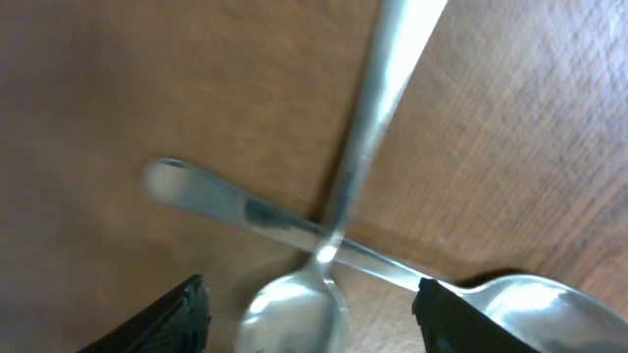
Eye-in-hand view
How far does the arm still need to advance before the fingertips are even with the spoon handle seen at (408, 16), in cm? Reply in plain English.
Along where the gripper points, the separation between its tips and the spoon handle seen at (408, 16) is 3.2 cm.
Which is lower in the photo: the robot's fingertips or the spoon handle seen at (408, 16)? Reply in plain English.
The robot's fingertips are lower in the photo.
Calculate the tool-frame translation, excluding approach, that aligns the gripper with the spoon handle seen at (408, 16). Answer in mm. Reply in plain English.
The alignment correction needed for the spoon handle seen at (408, 16) in gripper coordinates is 29 mm right and 75 mm up.
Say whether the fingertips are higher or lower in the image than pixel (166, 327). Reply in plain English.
In the image, the fingertips appear higher than pixel (166, 327).
